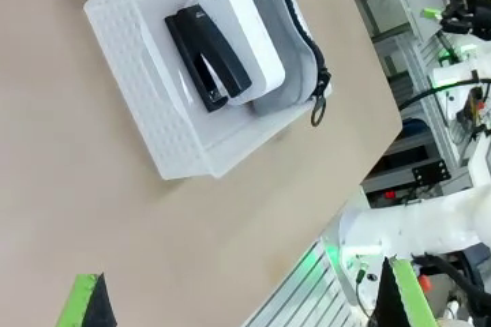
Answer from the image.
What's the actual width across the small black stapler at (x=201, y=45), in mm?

About 53 millimeters

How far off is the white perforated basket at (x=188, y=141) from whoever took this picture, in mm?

About 437 millimeters

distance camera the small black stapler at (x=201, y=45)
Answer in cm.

About 53.5 centimeters

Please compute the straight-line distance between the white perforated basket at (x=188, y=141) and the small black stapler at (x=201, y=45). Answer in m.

About 0.142 meters

